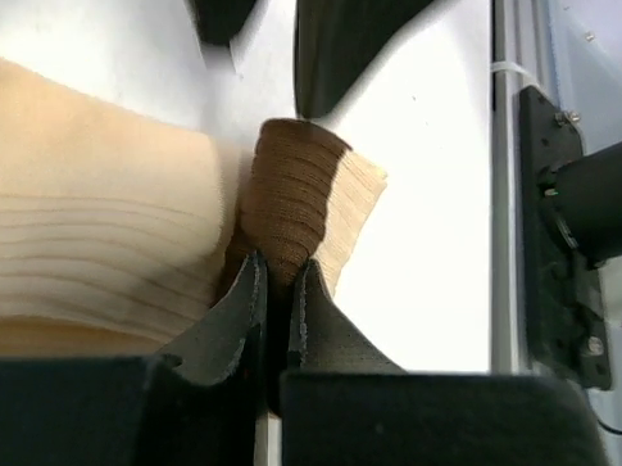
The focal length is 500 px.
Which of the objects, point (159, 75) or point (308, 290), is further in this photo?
point (159, 75)

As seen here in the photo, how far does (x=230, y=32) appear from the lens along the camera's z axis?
14.7cm

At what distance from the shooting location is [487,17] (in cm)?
37.7

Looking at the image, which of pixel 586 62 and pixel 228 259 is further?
pixel 586 62

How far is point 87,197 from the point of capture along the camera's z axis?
5.84 inches

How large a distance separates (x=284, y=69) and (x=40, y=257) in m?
0.130

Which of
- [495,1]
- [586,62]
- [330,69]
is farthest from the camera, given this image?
[586,62]

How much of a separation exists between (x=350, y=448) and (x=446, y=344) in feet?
0.680

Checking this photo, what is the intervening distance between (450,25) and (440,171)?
12.9cm

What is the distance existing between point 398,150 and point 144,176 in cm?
13.4

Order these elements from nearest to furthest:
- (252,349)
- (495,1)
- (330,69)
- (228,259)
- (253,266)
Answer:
(252,349) → (330,69) → (253,266) → (228,259) → (495,1)

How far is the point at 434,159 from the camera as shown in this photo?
0.878ft

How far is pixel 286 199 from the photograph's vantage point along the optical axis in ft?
0.471

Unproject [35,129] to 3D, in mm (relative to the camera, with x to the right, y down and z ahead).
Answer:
(-80, -30, 143)

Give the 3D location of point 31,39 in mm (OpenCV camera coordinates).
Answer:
(-87, -61, 152)

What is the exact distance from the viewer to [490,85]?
1.118ft

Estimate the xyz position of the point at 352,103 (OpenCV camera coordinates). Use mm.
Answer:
(20, -63, 240)

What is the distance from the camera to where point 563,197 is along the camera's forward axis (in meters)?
0.291

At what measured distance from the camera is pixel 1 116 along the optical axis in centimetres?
13.8

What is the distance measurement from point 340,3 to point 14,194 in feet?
0.336

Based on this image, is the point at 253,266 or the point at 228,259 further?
the point at 228,259

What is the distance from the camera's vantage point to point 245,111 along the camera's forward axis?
0.197 meters

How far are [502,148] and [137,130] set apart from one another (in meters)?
0.234
